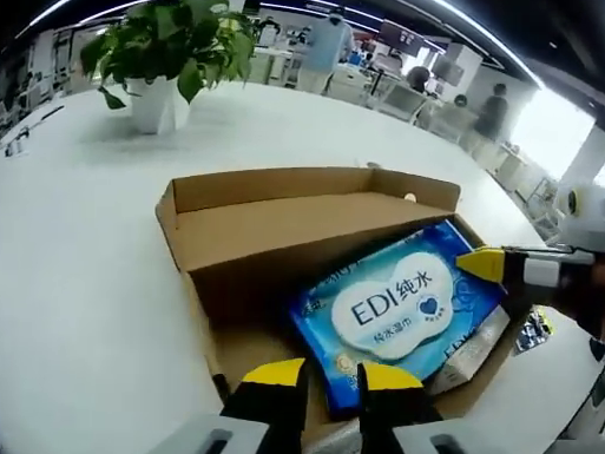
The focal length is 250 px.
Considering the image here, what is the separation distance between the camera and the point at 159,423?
12.1 cm

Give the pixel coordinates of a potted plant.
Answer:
[163,51]

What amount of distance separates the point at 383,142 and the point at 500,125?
278.8 cm

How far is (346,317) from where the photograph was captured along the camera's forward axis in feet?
0.580

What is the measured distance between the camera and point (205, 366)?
0.170 metres

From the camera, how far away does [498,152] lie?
2.895 m

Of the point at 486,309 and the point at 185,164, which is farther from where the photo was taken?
the point at 185,164

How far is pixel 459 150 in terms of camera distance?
950 mm

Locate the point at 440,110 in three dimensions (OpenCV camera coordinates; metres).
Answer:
(1.585, -1.442, 2.398)

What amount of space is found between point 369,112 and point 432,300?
2.930 ft

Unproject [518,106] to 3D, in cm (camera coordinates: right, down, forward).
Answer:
(396.0, -246.0, 296.0)

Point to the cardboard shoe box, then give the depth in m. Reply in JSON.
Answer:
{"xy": [298, 245], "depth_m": 0.168}

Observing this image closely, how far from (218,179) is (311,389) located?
9.15 inches

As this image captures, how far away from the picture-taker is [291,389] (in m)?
0.075

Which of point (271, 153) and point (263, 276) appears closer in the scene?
point (263, 276)

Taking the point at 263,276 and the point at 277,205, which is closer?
the point at 263,276

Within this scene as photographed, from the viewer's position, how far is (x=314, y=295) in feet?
0.625

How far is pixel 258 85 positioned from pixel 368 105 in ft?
6.278

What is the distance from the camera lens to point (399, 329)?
0.168 m
